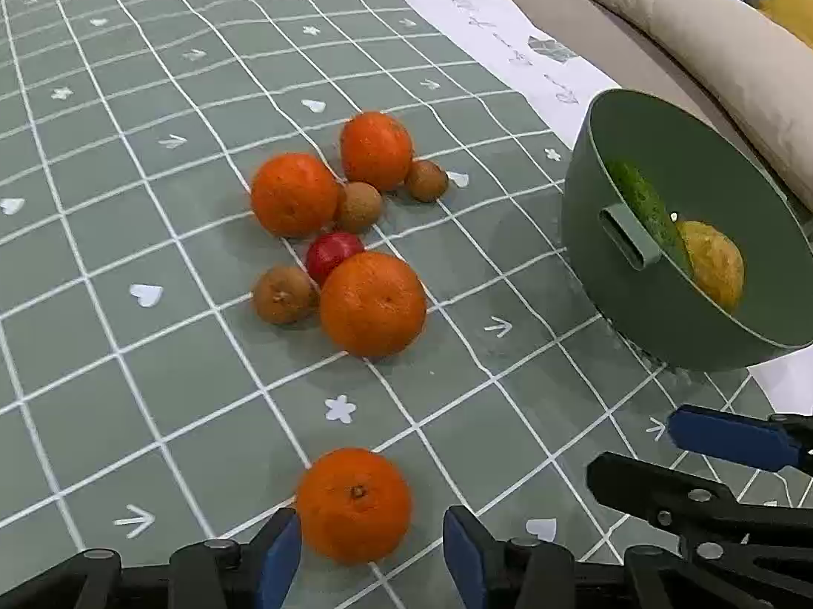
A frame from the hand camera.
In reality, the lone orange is 43 millimetres wide.
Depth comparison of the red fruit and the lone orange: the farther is the red fruit.
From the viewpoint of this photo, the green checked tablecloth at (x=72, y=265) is 238 millimetres away.
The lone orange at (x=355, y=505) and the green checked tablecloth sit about 180 millimetres from each other.
